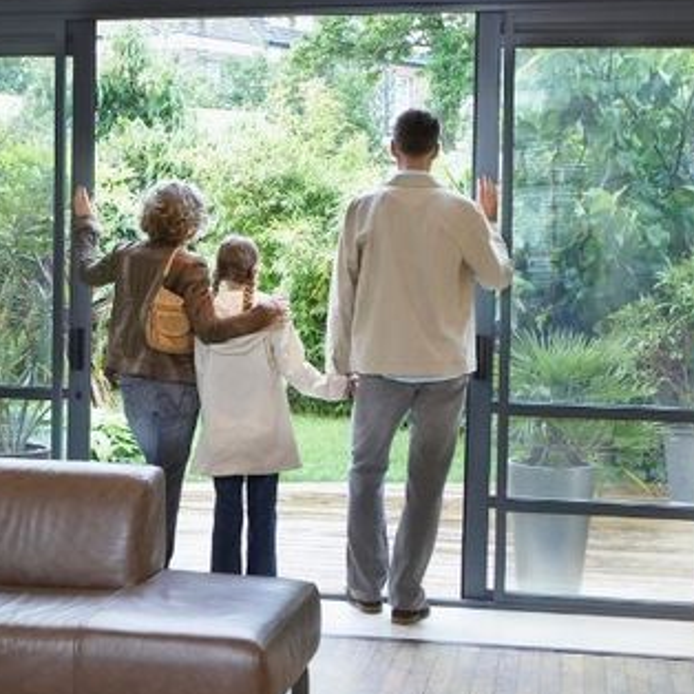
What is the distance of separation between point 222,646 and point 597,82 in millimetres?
2641

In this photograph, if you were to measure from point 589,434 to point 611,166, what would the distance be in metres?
0.92

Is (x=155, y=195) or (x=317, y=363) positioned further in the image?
(x=317, y=363)

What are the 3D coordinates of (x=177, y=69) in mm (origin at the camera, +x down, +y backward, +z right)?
(-1707, -9906, -1040)

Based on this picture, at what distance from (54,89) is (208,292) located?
4.28 feet

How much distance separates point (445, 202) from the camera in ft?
17.4

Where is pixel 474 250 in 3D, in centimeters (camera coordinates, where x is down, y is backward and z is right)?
(-31, -532, 42)

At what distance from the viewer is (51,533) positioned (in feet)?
14.4

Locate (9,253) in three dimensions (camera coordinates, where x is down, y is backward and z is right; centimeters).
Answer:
(-35, -604, -126)

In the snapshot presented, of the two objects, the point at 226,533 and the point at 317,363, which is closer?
the point at 226,533

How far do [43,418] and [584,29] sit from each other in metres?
2.44

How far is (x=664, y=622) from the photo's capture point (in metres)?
5.57

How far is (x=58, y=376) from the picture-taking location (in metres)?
6.01

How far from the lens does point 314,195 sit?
9.86 meters

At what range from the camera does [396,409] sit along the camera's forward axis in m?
5.48

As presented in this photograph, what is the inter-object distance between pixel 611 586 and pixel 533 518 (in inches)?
13.8

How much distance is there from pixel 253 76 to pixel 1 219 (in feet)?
13.6

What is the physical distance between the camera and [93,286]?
579 centimetres

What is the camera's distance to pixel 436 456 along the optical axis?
546 cm

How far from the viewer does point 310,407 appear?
33.6 ft
